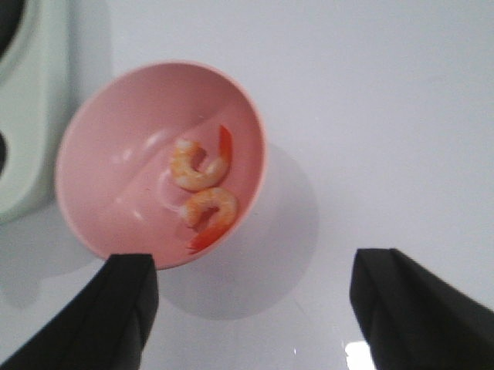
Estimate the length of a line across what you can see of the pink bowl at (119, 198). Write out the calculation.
Real span ≈ 13.3 cm
Edge pixels: (75, 234), (247, 97)
Span in pixels = √((247 - 75)² + (234 - 97)²) = 220 px
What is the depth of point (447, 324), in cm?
7.3
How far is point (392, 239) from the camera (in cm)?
25.6
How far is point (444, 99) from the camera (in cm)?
27.2
